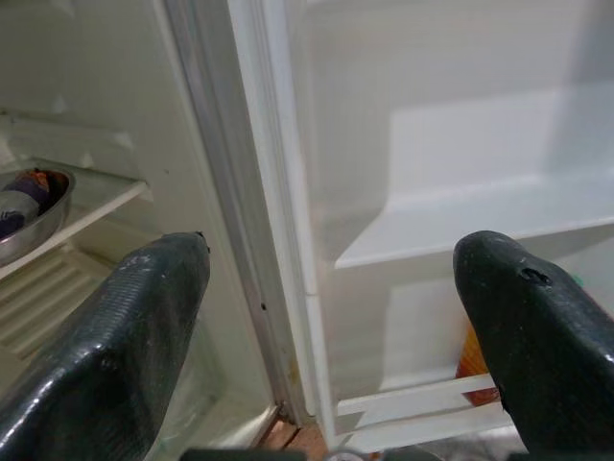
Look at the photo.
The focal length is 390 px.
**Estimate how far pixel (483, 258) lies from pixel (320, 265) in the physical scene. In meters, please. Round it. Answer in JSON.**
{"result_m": 0.27}

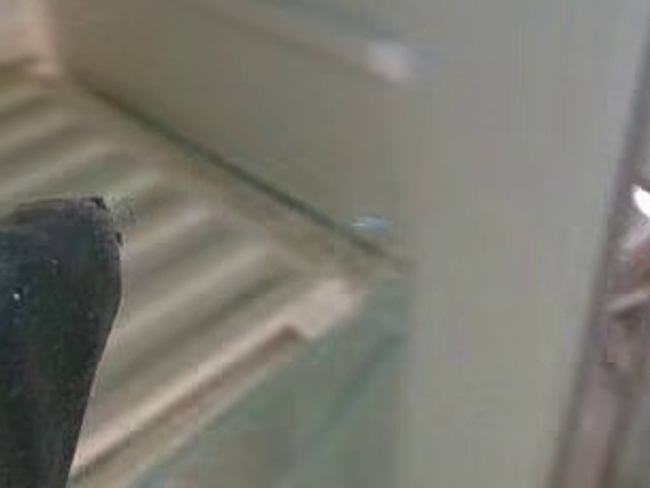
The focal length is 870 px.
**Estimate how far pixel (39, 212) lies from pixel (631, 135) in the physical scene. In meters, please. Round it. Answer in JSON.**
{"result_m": 0.23}

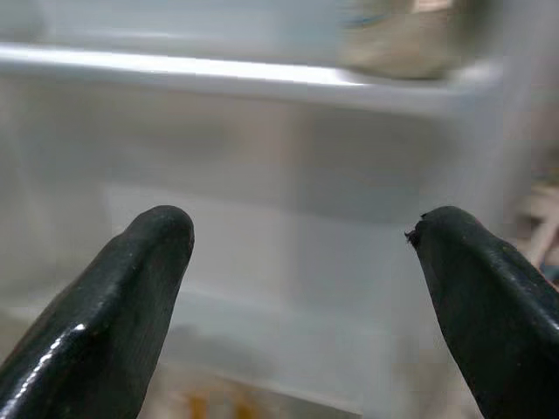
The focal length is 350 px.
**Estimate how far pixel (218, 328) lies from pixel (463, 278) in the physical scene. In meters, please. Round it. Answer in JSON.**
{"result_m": 0.23}

